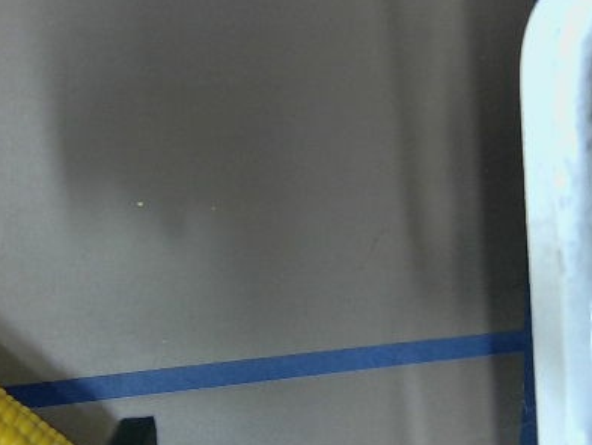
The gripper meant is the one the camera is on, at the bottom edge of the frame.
How far is the white handle located at (573, 9) from the end of the gripper fingers?
a: 6.5 cm b: 10.1 cm c: 24.9 cm d: 15.9 cm
-> b
